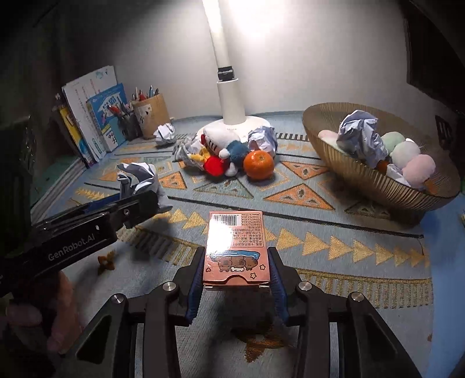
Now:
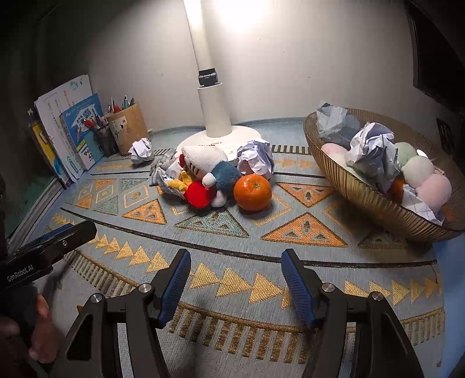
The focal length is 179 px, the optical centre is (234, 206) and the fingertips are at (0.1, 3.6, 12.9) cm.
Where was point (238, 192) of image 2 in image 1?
[247, 163]
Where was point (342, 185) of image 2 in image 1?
[329, 159]
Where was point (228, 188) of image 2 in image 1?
[239, 161]
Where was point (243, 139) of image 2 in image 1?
[254, 126]
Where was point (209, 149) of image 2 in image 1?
[226, 131]
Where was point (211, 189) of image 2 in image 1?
[225, 161]
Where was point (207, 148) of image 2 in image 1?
[224, 130]
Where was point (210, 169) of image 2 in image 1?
[225, 145]
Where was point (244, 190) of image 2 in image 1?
[252, 161]
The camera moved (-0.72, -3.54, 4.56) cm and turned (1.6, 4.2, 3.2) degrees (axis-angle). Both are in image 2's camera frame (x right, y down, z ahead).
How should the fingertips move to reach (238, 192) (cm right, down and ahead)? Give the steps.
In image 1: (247, 163)
Lens distortion: small
Corrected for the turn = (247, 163) rotated by (-1.6, -4.2, -3.2) degrees = (232, 168)
Shift in y = 168 - 192 = -24 px
Pixels from centre = 168 - 206 = -38 px
Depth = (focal length × move down - pixels from centre × move ahead) / shift = (179 × (-3.54) - (-38) × 4.56) / (-24) = (-633.66 - (-173.28)) / (-24) = -460.38 / (-24) = 19.2 cm
Right of the camera = (x - centre x) × depth / focal length = (238 - 234) × 19.2 / 179 = 0.4 cm
Down from the camera = (y - centre y) × depth / focal length = (192 - 206) × 19.2 / 179 = -1.5 cm
From the fingertips = (right, down, depth) - fingertips = (0.4, -1.5, 19.2) - (0.1, 3.6, 12.9) = (0.3, -5.1, 6.3) cm
If I closed now, would that point be between the fingertips? no
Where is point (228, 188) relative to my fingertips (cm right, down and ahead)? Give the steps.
In image 1: (239, 161)
Lens distortion: small
Corrected for the turn = (239, 161) rotated by (-1.6, -4.2, -3.2) degrees = (224, 166)
Shift in y = 166 - 188 = -22 px
Pixels from centre = 166 - 206 = -40 px
Depth = (focal length × move down - pixels from centre × move ahead) / shift = (179 × (-3.54) - (-40) × 4.56) / (-22) = (-633.66 - (-182.4)) / (-22) = -451.26 / (-22) = 20.5 cm
Right of the camera = (x - centre x) × depth / focal length = (228 - 234) × 20.5 / 179 = -0.7 cm
Down from the camera = (y - centre y) × depth / focal length = (188 - 206) × 20.5 / 179 = -2.1 cm
From the fingertips = (right, down, depth) - fingertips = (-0.7, -2.1, 20.5) - (0.1, 3.6, 12.9) = (-0.8, -5.7, 7.6) cm
If I closed now, would that point be between the fingertips? no
